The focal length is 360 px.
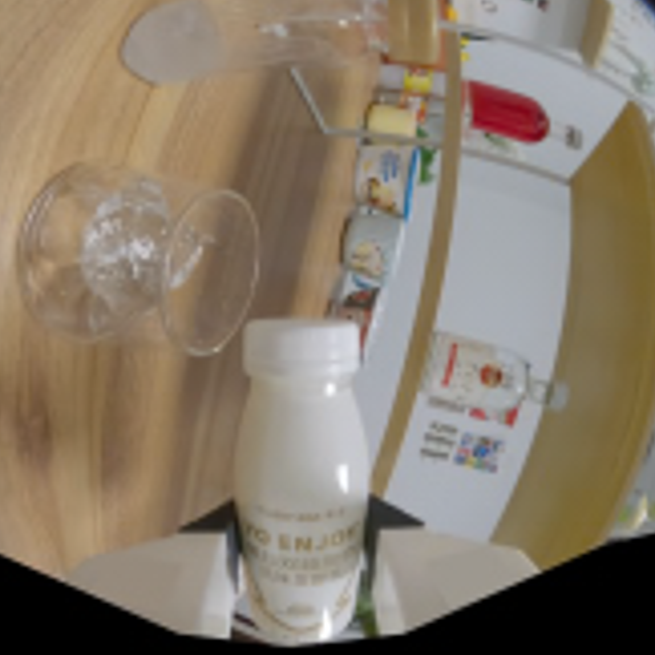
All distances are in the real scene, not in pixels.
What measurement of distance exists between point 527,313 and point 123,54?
2.140 m

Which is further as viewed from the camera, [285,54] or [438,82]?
[438,82]

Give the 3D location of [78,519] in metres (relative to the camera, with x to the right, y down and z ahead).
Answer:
(-0.148, 0.119, 0.151)

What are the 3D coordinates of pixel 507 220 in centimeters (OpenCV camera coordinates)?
(109.8, -63.8, 186.3)

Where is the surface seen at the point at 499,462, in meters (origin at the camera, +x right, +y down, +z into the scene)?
(1.046, 0.798, 1.823)

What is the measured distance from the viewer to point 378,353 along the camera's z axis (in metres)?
2.016

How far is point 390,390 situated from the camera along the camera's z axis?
78.41 inches

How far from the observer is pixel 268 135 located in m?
0.276

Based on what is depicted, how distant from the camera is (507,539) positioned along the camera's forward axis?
286 millimetres

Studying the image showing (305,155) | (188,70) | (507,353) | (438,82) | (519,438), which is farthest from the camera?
(519,438)

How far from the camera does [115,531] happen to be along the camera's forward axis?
0.611 ft

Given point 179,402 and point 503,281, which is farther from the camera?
point 503,281

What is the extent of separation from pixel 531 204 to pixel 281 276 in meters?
2.089

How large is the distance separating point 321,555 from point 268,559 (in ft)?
0.059

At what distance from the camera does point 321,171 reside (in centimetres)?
42.3

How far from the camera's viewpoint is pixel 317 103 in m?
0.355

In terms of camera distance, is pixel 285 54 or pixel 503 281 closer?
pixel 285 54

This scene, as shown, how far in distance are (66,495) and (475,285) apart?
2054mm

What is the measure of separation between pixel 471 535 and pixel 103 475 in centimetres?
233.5

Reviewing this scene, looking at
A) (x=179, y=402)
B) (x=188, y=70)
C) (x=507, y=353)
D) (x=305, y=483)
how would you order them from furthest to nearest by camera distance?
(x=179, y=402) → (x=507, y=353) → (x=188, y=70) → (x=305, y=483)

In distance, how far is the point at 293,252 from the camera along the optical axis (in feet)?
1.308

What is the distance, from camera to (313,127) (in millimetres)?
363

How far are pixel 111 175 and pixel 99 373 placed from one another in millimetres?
109
